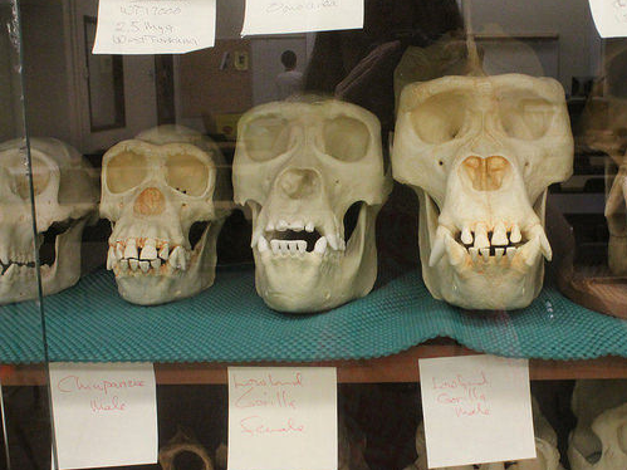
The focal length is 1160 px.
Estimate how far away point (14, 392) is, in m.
1.10
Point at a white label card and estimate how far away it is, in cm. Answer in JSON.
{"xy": [476, 410], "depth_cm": 110.4}
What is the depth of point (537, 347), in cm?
107.4
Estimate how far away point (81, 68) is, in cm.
119.9
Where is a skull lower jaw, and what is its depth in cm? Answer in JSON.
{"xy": [319, 273], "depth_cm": 112.9}
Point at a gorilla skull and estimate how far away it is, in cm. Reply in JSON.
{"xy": [481, 182], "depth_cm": 110.6}
